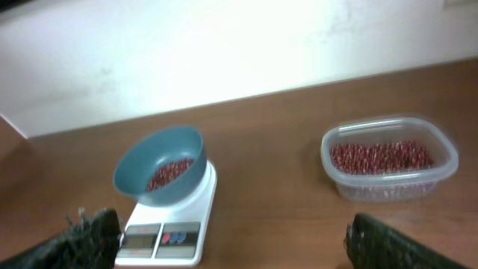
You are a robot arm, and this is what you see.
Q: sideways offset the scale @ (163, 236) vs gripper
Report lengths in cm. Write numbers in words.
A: Left by twelve centimetres
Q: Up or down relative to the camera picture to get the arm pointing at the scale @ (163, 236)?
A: Down
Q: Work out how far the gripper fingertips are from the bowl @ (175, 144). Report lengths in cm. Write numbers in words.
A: Forty-three centimetres
